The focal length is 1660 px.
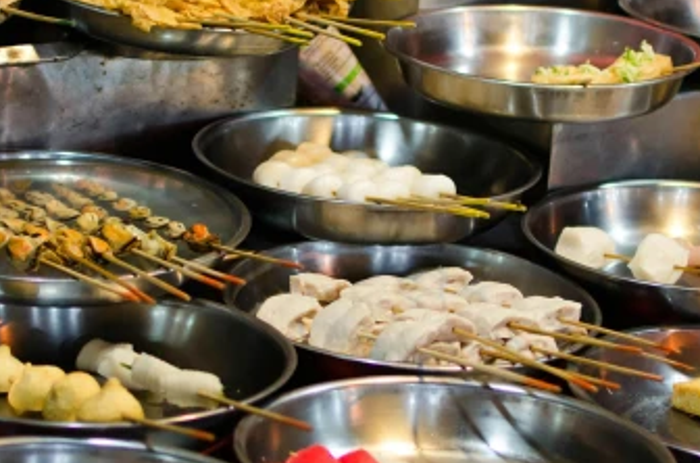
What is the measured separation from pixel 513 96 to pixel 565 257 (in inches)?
16.8

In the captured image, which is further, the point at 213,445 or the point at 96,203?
the point at 96,203

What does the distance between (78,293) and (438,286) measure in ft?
2.84

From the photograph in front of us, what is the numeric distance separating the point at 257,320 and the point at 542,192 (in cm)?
122

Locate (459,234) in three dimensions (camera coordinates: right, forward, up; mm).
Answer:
(264, 4005, -8)

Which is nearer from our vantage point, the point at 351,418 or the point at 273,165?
the point at 351,418

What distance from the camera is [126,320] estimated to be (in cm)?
367

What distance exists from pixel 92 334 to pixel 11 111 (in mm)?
732

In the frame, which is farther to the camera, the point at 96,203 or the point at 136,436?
the point at 96,203

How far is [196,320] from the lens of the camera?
3.65 meters

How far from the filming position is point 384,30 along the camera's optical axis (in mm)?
4767

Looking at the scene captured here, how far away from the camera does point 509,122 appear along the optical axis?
461 cm

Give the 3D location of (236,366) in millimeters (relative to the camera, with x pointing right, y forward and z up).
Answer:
(-244, 3564, -289)

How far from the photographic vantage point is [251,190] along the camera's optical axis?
13.2 ft

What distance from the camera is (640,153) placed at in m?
4.67

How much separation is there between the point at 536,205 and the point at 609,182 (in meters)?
0.30

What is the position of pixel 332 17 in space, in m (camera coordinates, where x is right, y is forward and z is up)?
(-0.05, 4.24, 0.54)

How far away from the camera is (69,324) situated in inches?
144

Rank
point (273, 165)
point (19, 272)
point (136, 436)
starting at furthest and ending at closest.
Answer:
point (273, 165) → point (19, 272) → point (136, 436)

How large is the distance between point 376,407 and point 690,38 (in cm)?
184

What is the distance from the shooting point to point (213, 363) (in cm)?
361

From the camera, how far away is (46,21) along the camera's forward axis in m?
4.08

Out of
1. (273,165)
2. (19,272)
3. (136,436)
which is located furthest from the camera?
(273,165)
